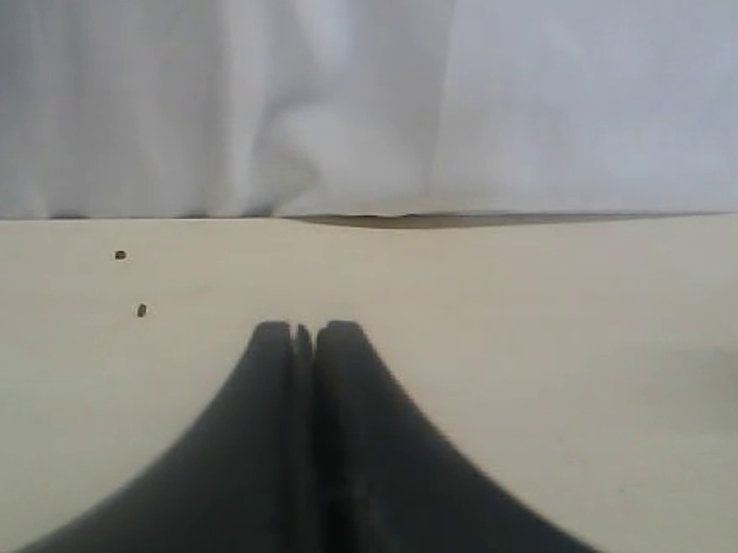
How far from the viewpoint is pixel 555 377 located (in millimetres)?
486

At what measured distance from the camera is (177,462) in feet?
0.256

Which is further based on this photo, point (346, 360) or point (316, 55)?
point (316, 55)

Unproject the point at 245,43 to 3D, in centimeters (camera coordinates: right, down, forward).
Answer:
(-8.5, -16.0, 55.7)

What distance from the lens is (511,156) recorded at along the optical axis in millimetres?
651

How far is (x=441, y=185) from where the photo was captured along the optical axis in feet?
2.125

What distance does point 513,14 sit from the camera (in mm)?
596

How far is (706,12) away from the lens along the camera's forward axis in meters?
0.639

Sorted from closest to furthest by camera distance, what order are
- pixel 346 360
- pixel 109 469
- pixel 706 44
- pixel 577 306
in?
pixel 346 360 → pixel 109 469 → pixel 577 306 → pixel 706 44

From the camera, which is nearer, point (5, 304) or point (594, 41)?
point (5, 304)

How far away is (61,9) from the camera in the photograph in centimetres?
52.3

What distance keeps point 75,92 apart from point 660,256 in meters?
0.444

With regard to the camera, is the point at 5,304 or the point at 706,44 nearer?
the point at 5,304

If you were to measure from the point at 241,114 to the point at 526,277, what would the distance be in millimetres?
231

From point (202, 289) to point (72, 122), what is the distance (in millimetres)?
155

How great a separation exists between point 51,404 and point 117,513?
0.375 m

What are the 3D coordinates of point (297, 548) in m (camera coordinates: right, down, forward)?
(-0.005, 0.020, 0.065)

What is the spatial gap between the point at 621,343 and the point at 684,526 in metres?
0.153

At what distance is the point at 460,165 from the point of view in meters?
0.644

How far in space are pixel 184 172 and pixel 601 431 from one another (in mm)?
331

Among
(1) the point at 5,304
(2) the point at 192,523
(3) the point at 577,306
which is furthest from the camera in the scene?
(3) the point at 577,306

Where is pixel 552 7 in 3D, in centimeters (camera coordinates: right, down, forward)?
(13.3, -19.5, 60.2)

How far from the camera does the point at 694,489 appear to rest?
16.38 inches
